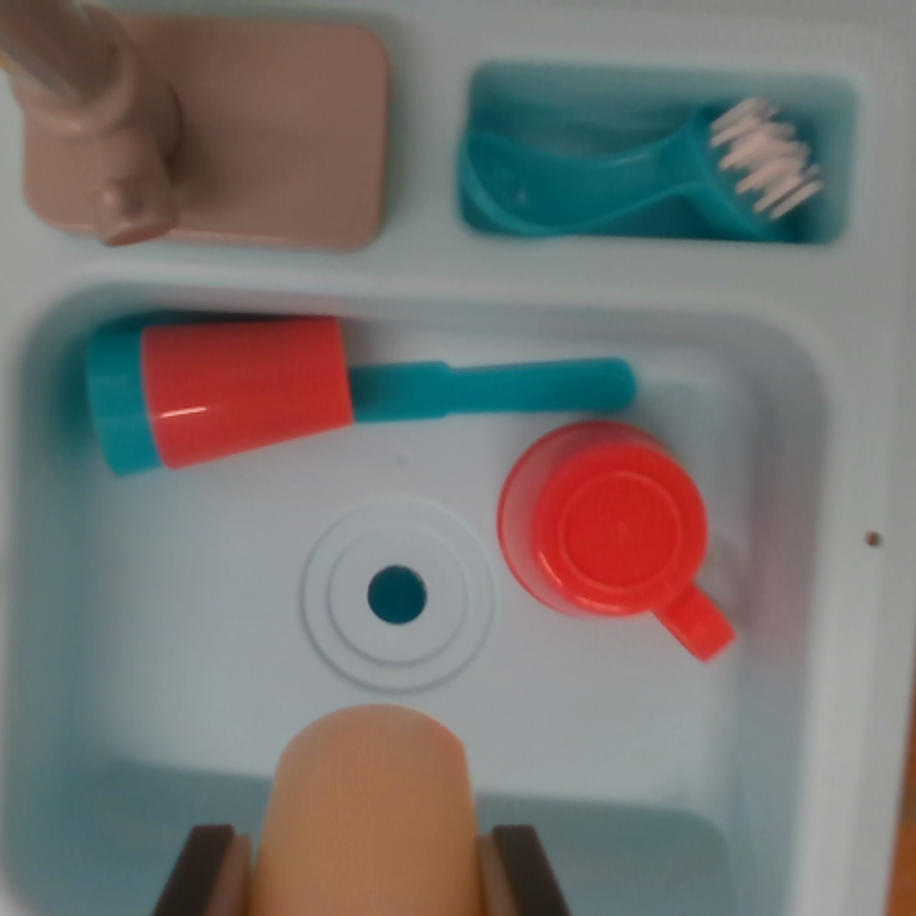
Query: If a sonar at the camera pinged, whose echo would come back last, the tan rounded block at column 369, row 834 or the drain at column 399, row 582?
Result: the drain
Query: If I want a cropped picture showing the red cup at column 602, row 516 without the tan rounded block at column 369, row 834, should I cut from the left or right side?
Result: left
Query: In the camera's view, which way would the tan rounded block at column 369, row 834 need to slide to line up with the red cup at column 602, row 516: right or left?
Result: right
